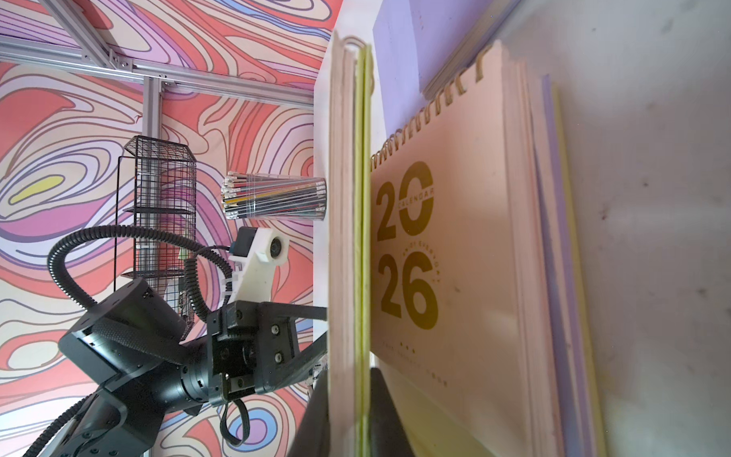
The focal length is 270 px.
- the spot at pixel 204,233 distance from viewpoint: 64.5 cm.
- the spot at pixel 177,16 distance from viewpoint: 48.5 cm.
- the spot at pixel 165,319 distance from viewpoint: 23.8 cm.
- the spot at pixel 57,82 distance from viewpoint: 55.3 cm.
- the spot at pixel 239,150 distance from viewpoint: 68.0 cm.
